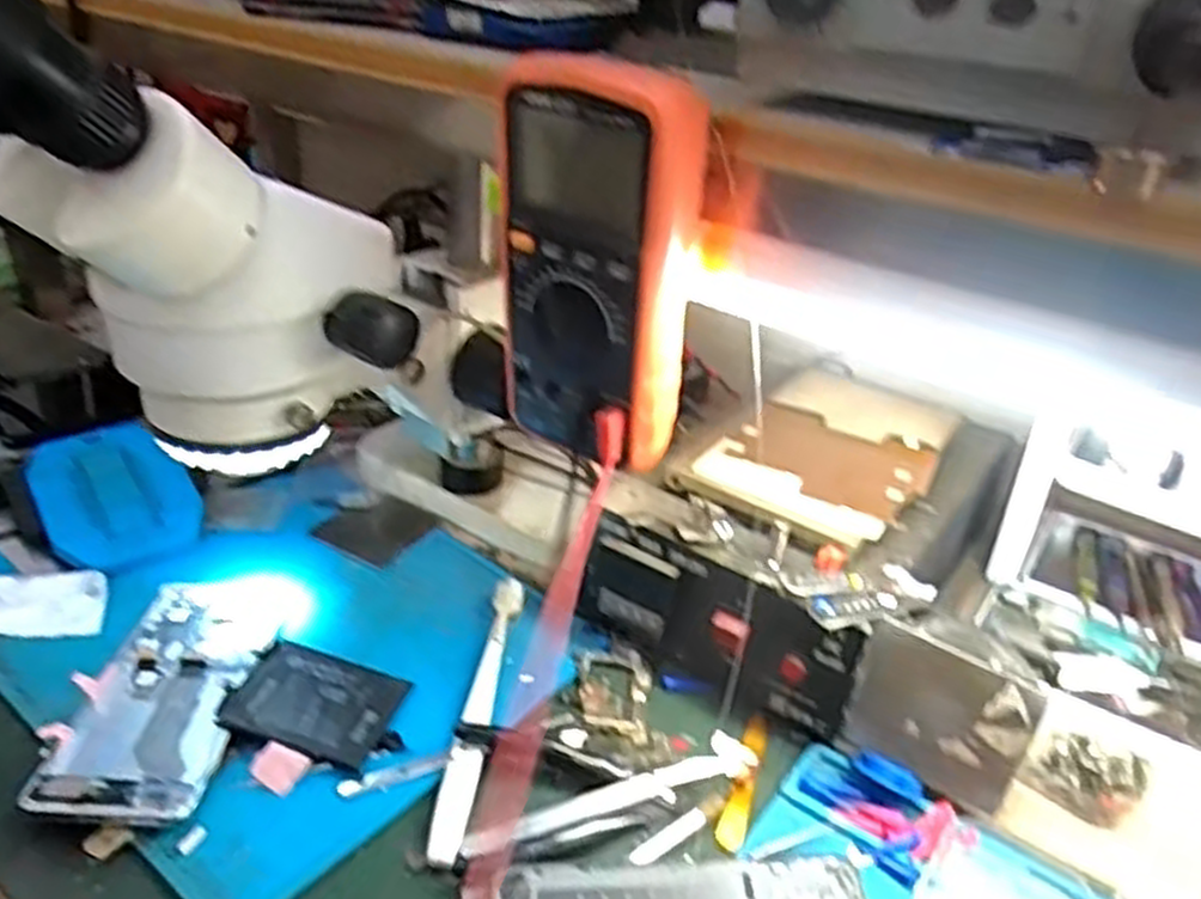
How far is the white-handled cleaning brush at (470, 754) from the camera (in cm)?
48.8
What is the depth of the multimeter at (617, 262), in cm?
42.7
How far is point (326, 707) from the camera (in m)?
0.473
